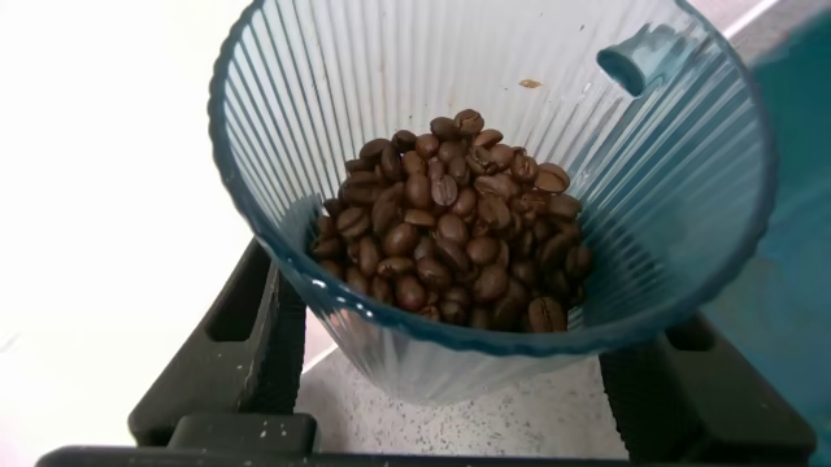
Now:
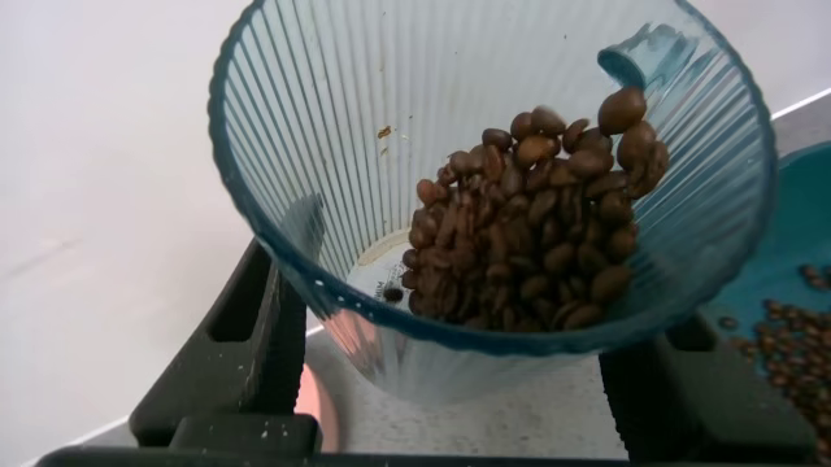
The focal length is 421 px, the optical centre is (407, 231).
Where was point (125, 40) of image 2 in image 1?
out of view
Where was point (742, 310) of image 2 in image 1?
[774, 260]
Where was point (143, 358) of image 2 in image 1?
hidden
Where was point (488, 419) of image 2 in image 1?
[481, 446]
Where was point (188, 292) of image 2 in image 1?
[157, 352]
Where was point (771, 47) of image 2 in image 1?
out of view
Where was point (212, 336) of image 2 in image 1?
on the gripper
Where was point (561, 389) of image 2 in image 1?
[560, 398]
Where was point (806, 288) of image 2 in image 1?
out of view
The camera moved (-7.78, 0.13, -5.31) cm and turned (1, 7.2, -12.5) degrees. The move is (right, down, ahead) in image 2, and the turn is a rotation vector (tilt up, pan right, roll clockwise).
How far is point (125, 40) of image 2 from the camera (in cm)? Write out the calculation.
Same point in image 1: out of view, so can't triangulate
Depth ≈ 25.8 cm
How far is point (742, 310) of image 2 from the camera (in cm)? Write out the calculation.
Same point in image 1: (774, 260)
Lens distortion: small
Without the rotation = (774, 260) rotated by (-1, -7.2, 12.5) degrees = (677, 331)
Shift in x = 677 - 742 = -65 px
Pixels from centre = 677 - 407 = 270 px
Depth = (focal length · move right - pixels from centre · move ahead) / shift = (421 · (-7.78) - 270 · (-5.31)) / (-65) = (-3275.38 - (-1433.7)) / (-65) = -1841.68 / (-65) = 28.3 cm
